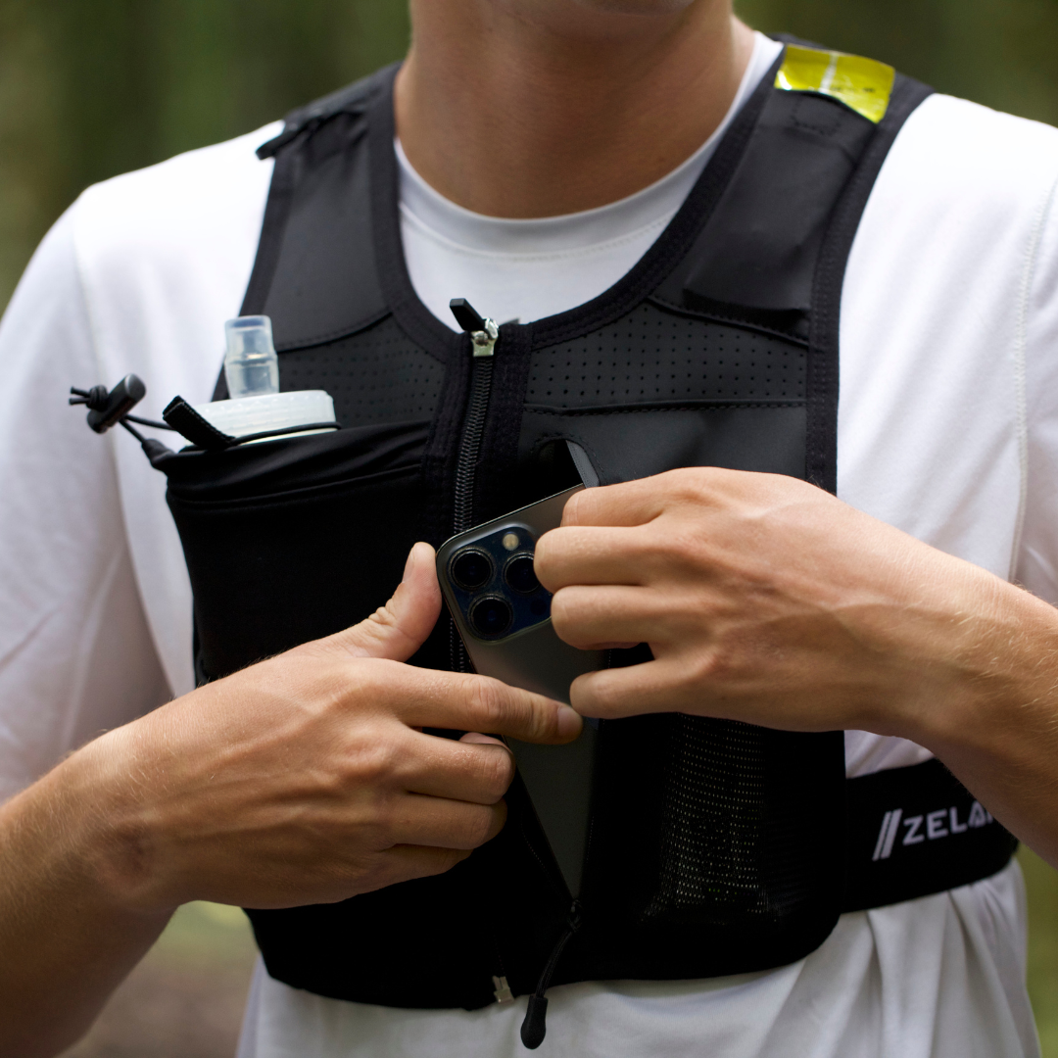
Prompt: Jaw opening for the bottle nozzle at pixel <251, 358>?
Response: About 2.0 centimeters, judging by the image.

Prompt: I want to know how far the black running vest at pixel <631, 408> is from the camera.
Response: 51.3 centimeters, roughly.

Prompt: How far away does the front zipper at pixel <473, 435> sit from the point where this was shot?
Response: Looks like 51.6 centimeters.

